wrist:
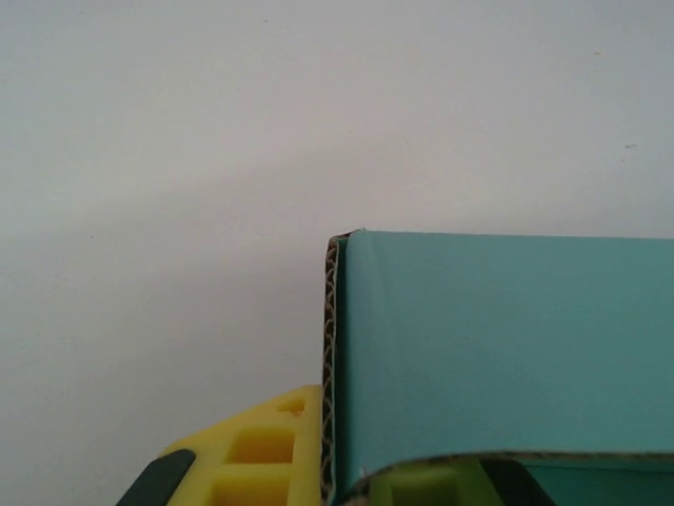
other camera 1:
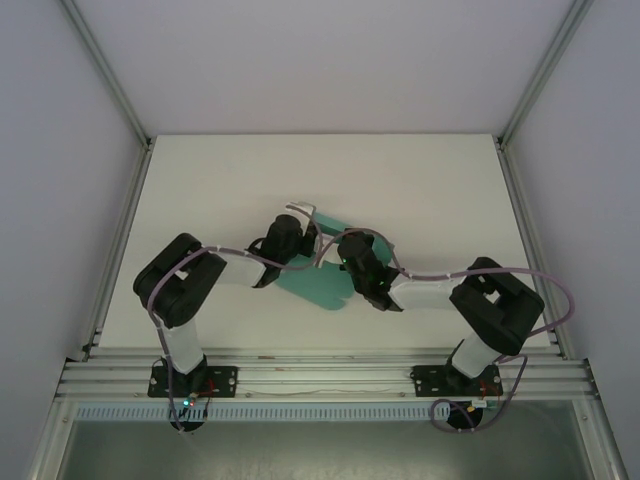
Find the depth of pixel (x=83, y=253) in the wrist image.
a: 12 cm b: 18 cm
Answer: b: 18 cm
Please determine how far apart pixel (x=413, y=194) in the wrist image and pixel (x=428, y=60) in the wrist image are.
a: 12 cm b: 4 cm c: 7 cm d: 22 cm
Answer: a: 12 cm
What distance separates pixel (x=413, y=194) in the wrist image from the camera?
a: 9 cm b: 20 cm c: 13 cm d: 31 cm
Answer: b: 20 cm
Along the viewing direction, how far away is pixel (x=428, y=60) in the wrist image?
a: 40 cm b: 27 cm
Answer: b: 27 cm
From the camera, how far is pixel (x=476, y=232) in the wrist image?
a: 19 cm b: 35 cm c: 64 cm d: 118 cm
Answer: a: 19 cm
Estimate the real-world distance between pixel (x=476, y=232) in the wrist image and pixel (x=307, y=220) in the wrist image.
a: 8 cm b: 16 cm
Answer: a: 8 cm
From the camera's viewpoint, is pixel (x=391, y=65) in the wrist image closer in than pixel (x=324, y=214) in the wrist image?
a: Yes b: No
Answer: b: No
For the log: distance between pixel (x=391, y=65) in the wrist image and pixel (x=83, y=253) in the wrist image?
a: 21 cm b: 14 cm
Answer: a: 21 cm
